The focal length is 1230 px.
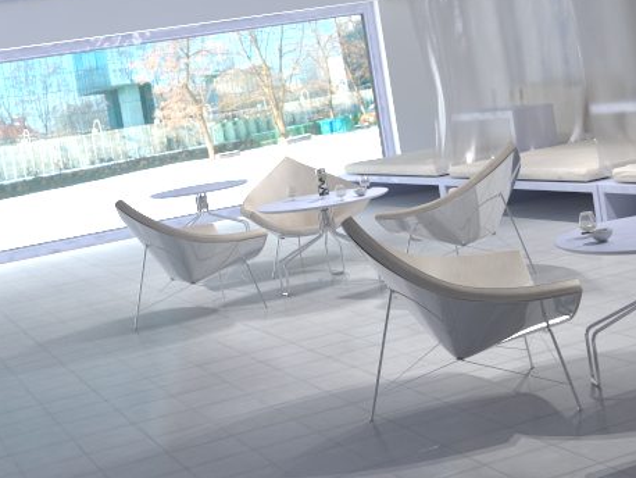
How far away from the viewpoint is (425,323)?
444 centimetres

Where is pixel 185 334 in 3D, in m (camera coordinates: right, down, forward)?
(-0.73, 0.52, 6.84)

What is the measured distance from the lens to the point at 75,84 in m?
13.5

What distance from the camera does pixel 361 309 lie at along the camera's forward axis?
675 cm

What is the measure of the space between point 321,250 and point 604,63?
253 centimetres

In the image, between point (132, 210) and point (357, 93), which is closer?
point (132, 210)

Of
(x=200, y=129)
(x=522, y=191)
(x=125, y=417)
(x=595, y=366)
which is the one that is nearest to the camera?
(x=595, y=366)

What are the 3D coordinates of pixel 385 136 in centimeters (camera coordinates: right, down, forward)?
(72, -110, 1319)

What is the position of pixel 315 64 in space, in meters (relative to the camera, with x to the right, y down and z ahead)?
(-0.02, -2.08, 14.59)

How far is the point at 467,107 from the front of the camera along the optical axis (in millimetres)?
10225

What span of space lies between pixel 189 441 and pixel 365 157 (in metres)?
10.4

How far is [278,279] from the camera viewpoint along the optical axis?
819cm

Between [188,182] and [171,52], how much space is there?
1.50m

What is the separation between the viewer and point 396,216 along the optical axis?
22.7ft

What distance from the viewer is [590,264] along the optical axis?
6.98 meters

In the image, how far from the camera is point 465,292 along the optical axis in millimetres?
4158

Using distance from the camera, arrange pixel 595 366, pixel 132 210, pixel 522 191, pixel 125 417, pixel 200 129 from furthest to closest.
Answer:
pixel 200 129 → pixel 522 191 → pixel 132 210 → pixel 125 417 → pixel 595 366

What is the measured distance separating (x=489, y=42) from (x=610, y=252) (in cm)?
628

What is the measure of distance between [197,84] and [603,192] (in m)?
6.97

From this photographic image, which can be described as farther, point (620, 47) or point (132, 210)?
point (620, 47)

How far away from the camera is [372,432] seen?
14.6ft

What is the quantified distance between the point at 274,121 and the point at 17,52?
12.0 feet

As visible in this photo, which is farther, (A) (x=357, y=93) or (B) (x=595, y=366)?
(A) (x=357, y=93)
